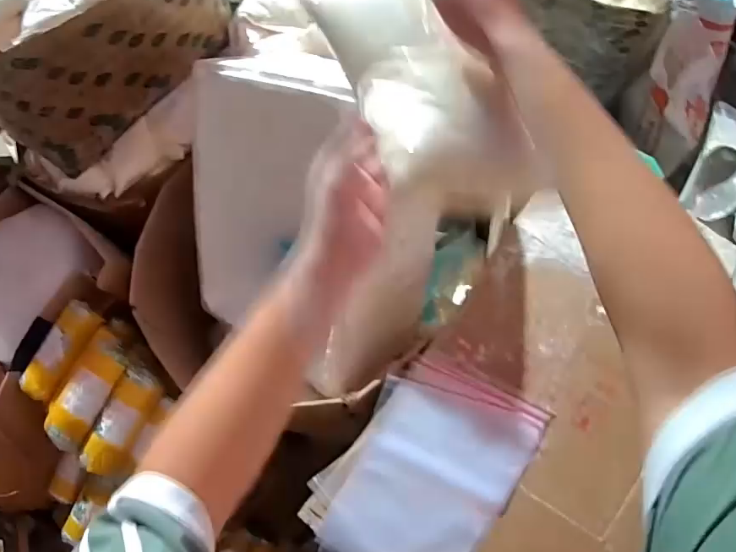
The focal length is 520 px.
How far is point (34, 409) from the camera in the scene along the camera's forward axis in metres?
0.99

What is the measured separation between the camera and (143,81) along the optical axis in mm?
995

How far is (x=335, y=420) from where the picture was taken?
4.035ft

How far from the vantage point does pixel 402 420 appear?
2.702ft

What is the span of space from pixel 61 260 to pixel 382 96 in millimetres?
889

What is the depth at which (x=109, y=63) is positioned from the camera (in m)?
0.88

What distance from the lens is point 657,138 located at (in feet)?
4.77

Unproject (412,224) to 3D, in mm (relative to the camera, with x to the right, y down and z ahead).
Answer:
(79, -91, 918)

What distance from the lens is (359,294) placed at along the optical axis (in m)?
0.89

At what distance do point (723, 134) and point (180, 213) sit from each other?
1.24 meters

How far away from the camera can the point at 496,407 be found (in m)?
0.82

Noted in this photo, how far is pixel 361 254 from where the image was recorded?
43.6cm

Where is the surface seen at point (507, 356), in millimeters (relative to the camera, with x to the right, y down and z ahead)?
(237, 136, 852)

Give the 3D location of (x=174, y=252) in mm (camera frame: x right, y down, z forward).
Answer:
(-419, -50, 1077)
